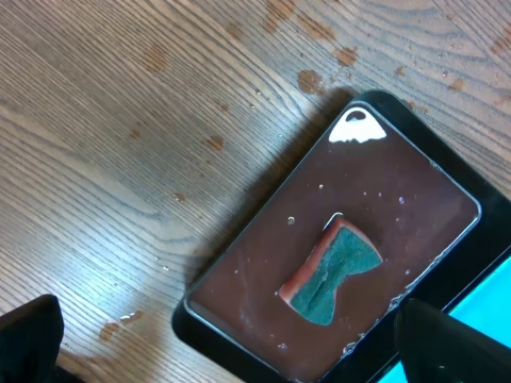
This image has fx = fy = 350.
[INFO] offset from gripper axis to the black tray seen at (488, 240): right 23.0 cm, down 10.1 cm
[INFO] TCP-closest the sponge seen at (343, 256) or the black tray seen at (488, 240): the sponge
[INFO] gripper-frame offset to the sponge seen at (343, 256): right 10.0 cm, down 11.4 cm, forward 17.9 cm
